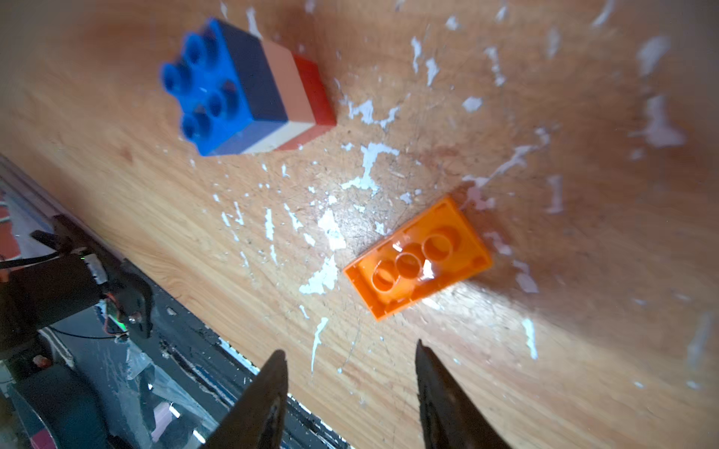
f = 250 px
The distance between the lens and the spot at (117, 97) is 21.0 centimetres.
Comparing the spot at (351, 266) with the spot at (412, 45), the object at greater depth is the spot at (351, 266).
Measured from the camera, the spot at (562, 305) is 10.6 centimetres away.
